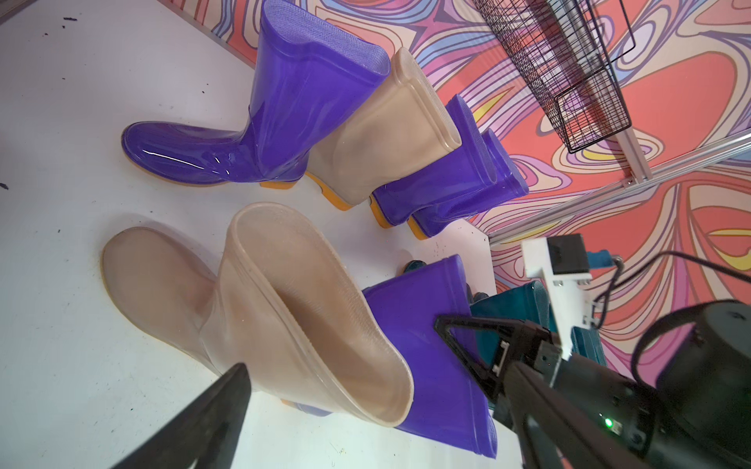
> Moving your eyes downward from the top of the picture, which do you hit first: the glossy beige rubber boot at (282, 315) or the translucent purple rubber boot at (450, 417)? Return JSON.
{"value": "the glossy beige rubber boot"}
> If pixel size alone were used to judge real size, would that method overestimate or underestimate the glossy beige rubber boot at (282, 315) relative to the translucent purple rubber boot at (450, 417)? Return JSON.
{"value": "overestimate"}
> To widen the gap between the glossy beige rubber boot at (282, 315) and the translucent purple rubber boot at (450, 417) by moving only the translucent purple rubber boot at (450, 417), should it be shoved left or right in the image? Return JSON.
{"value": "right"}
> If the glossy beige rubber boot at (282, 315) were knocked directly away from the translucent purple rubber boot at (450, 417), would it slide toward the left or right edge of the picture? Return JSON.
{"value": "left"}
> If the camera fired its flash, would the glossy beige rubber boot at (282, 315) catch less of that light than the translucent purple rubber boot at (450, 417)? Return JSON.
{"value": "no"}
> In a y-up frame laid over the photo, is the y component of the offset vector from the translucent purple rubber boot at (450, 417) toward the glossy beige rubber boot at (282, 315) negative or positive? Return JSON.
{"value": "positive"}
